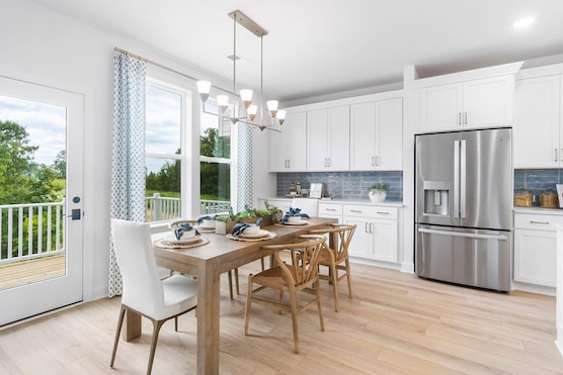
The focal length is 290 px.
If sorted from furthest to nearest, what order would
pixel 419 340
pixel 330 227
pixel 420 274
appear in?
pixel 420 274 > pixel 330 227 > pixel 419 340

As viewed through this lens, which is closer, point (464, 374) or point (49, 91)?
point (464, 374)

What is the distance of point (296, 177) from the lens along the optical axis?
5.68 m

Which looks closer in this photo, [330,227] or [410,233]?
[330,227]

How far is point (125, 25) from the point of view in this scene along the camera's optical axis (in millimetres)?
2900

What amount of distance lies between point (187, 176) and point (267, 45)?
1.99 m

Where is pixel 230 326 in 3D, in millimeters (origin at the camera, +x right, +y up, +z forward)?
(-444, -1198, 2489)

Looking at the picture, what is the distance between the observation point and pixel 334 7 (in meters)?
2.65

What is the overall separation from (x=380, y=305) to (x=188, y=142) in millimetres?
3074

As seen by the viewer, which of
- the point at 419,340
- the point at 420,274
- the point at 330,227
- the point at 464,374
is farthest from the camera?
the point at 420,274

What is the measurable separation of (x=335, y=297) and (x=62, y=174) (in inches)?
113

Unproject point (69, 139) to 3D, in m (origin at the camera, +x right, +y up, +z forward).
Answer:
(-2.06, 0.46, 2.74)

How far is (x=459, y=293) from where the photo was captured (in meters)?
3.43

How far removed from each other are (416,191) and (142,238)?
349 cm

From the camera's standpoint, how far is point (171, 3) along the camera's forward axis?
254cm

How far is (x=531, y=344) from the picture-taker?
236 centimetres

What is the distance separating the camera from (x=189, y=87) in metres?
3.91

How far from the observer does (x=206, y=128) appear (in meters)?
4.31

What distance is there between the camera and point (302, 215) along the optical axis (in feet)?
10.6

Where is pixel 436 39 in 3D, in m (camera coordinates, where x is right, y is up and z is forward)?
(1.72, 1.64, 3.31)

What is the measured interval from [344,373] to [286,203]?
133 inches

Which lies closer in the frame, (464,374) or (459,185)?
(464,374)

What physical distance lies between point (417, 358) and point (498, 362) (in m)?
0.55
